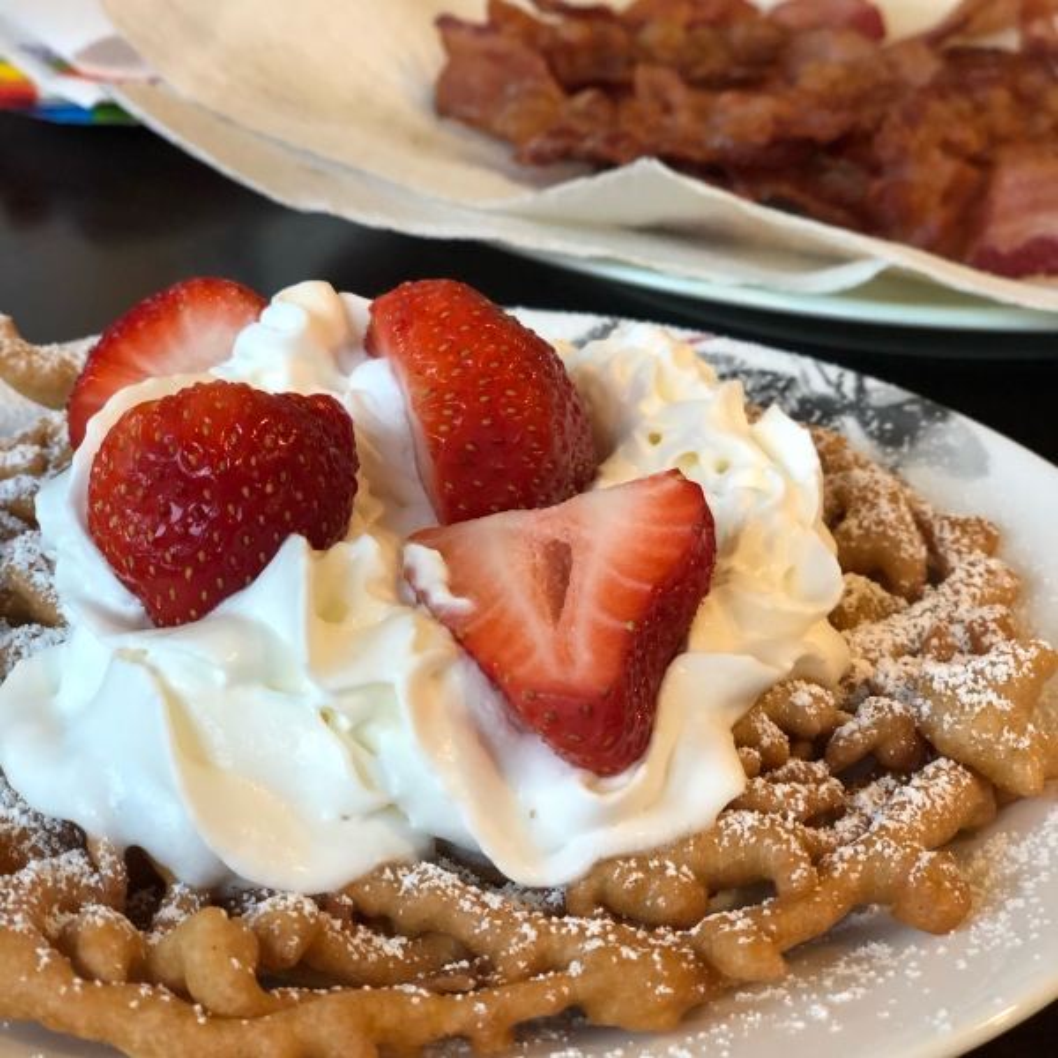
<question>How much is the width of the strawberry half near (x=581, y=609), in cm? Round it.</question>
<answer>3 cm</answer>
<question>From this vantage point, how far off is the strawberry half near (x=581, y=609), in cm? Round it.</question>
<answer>21 cm</answer>
